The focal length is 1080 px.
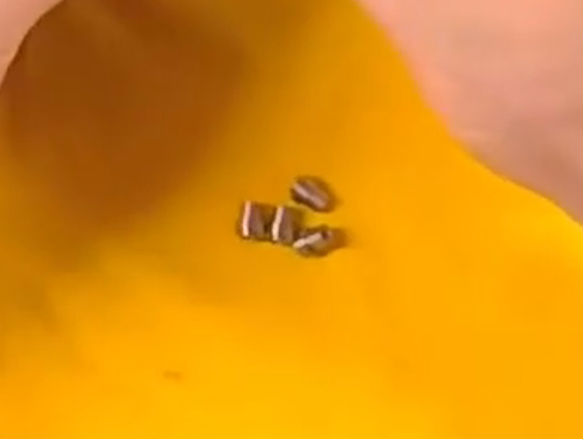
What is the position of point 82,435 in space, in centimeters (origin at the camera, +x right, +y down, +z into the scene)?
(-5.4, 5.6, 27.7)

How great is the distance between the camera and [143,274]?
0.281 metres

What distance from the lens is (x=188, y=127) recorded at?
0.287 m

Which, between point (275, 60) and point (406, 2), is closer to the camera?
point (406, 2)

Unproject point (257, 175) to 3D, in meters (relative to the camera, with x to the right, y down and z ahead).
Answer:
(-0.009, -0.012, 0.289)

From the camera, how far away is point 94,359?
278 millimetres

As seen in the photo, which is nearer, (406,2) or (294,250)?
(406,2)

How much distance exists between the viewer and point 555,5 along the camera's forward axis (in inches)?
7.89

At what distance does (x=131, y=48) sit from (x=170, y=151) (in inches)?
1.17

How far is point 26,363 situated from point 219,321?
5.2 cm

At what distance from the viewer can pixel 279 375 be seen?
0.288m

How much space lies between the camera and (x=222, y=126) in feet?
0.946

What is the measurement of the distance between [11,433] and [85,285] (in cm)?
4.2

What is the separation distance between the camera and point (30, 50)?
28.4cm

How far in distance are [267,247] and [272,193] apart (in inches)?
0.57

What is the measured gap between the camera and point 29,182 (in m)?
0.278

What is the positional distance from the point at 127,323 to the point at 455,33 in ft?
0.398

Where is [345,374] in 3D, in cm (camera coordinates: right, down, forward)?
(1.4, 4.1, 29.0)

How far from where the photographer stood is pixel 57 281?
0.907 feet
